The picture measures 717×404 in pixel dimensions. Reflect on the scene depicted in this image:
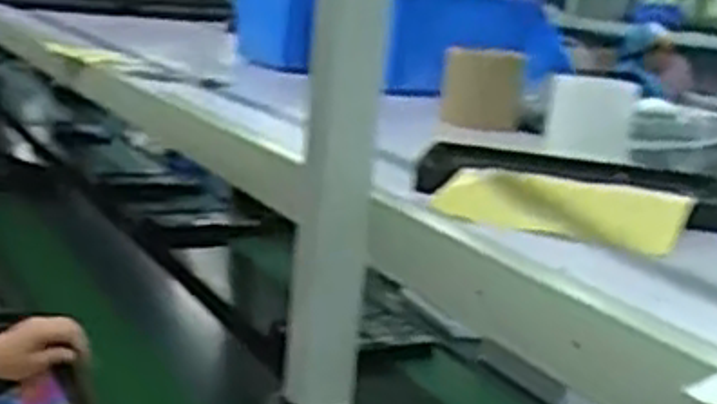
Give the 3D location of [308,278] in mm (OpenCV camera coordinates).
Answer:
(-39, 60, 898)

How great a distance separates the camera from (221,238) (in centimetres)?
290.9

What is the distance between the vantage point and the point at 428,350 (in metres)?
2.071

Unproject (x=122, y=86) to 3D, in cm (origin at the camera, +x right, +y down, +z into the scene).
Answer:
(-34.3, -16.6, 167.4)

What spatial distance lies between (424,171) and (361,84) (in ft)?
0.273

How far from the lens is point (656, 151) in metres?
1.394

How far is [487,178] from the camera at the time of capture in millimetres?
879

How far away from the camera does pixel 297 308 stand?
89.6 centimetres

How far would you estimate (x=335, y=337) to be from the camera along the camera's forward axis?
0.866m

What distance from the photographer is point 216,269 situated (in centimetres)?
279.2

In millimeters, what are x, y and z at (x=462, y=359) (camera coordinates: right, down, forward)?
(188, 284, 2038)

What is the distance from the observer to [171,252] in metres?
2.932

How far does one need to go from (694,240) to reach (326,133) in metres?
0.303

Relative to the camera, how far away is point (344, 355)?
0.859 metres
